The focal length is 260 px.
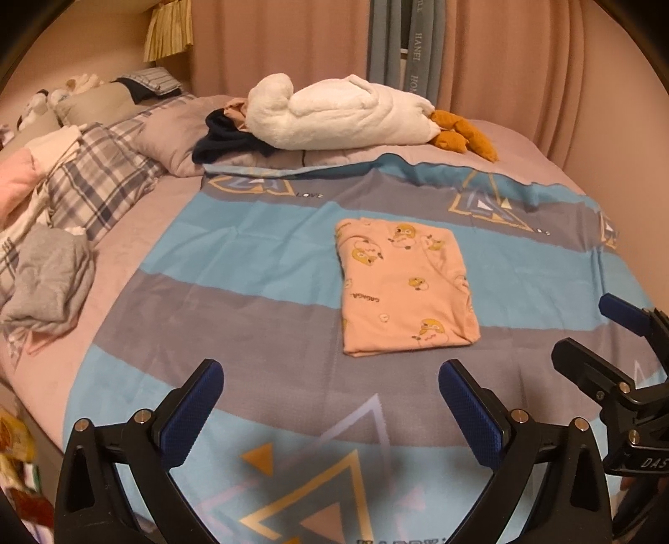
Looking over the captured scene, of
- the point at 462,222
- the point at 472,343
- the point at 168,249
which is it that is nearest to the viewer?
the point at 472,343

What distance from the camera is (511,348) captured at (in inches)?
10.96

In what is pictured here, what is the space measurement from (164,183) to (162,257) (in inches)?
16.98

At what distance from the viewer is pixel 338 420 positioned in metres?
0.23

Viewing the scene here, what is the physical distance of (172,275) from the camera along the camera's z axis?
36.8 cm

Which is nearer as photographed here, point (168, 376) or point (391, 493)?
point (391, 493)

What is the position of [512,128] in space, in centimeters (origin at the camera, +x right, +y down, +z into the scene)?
(95.9, -85.2, 93.7)

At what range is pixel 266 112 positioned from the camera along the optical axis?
1.592ft

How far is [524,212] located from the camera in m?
0.53

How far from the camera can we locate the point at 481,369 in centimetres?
26.2

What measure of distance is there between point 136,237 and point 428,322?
1.989 ft

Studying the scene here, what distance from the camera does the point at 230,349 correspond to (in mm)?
287

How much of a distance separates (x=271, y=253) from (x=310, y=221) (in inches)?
3.90

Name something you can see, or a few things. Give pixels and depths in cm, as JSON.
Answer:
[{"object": "striped bedspread", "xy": [259, 268], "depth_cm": 38.4}, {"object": "folded peach garment", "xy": [403, 288], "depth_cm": 32.1}]

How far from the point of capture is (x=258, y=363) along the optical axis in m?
0.28

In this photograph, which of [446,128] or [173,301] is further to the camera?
[446,128]

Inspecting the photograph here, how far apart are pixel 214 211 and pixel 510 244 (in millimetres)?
628

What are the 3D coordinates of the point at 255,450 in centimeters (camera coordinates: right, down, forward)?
(-7.6, 15.9, 20.7)
